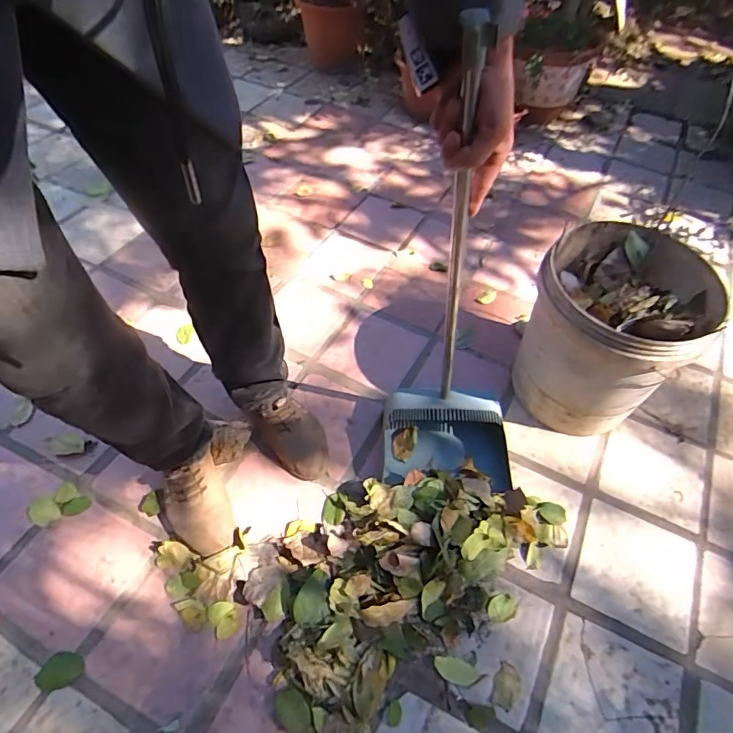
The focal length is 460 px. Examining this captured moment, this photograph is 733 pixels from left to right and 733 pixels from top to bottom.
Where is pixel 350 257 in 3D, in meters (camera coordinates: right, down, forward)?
(-0.037, -0.295, 1.264)

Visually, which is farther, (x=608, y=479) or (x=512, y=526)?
(x=608, y=479)

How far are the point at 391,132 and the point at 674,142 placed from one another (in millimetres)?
1116

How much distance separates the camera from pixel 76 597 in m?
0.769

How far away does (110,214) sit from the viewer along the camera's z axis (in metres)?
1.383

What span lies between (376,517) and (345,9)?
2.109 metres

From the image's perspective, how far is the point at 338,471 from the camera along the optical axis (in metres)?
0.886

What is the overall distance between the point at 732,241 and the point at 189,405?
5.018ft

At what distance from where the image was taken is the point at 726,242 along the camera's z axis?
1.295m

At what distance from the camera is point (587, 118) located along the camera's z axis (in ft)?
5.861

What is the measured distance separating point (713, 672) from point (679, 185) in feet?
4.899

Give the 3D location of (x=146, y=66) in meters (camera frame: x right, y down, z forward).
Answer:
(-0.193, -0.269, 0.436)

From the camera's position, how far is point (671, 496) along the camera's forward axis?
829 millimetres

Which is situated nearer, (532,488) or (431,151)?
(532,488)

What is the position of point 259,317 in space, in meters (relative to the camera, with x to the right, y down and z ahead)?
(-0.160, -0.076, 0.731)

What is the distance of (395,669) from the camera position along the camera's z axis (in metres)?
0.698

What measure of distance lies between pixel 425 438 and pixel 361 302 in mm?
400

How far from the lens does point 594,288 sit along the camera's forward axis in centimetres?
86.5

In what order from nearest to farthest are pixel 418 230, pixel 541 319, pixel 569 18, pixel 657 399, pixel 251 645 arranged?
1. pixel 251 645
2. pixel 541 319
3. pixel 657 399
4. pixel 418 230
5. pixel 569 18

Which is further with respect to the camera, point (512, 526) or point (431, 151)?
point (431, 151)

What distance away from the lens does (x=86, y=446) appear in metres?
0.920

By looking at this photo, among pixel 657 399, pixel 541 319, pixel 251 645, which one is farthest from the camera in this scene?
pixel 657 399

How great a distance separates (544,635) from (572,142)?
1674mm
